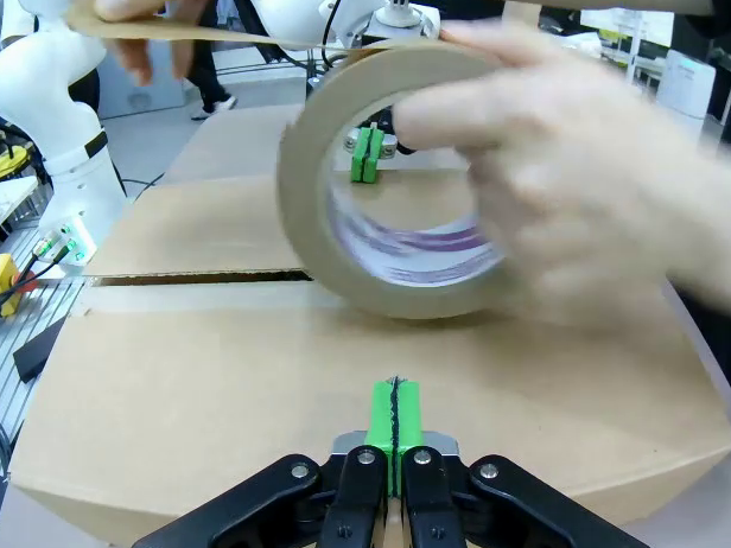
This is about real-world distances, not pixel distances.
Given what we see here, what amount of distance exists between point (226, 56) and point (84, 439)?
4165 millimetres

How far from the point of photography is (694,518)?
19.2 cm

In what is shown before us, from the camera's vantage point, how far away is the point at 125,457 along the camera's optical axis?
5.58 inches

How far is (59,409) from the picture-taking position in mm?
154

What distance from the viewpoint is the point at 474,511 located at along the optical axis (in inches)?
3.52

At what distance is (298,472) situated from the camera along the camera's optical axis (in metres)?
0.094

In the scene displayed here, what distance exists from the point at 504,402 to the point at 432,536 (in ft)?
0.308

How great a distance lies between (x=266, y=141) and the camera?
60.7 centimetres

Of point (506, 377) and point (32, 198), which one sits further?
point (32, 198)

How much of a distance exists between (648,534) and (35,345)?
28.49 inches

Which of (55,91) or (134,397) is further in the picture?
(55,91)

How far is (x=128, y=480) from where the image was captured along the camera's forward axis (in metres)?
0.135

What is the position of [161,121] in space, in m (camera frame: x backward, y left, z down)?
(-3.154, 1.701, -1.282)

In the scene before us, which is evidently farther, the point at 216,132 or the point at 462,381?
the point at 216,132

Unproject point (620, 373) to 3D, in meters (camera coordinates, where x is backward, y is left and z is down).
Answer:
(-0.182, -0.126, 0.048)

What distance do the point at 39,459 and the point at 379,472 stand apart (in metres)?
0.156

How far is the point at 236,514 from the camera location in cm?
7.8

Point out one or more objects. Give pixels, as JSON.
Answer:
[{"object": "roll", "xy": [303, 218]}]
